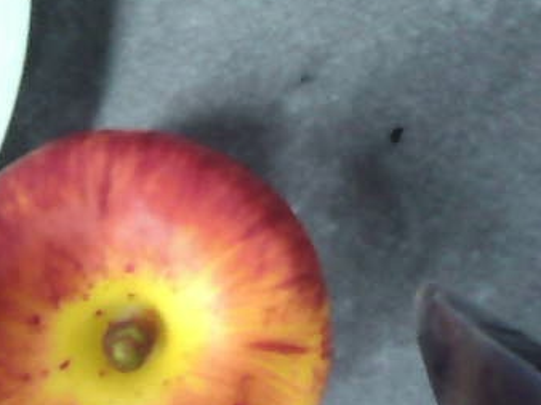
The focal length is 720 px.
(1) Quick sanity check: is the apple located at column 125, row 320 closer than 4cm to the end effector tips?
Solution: yes
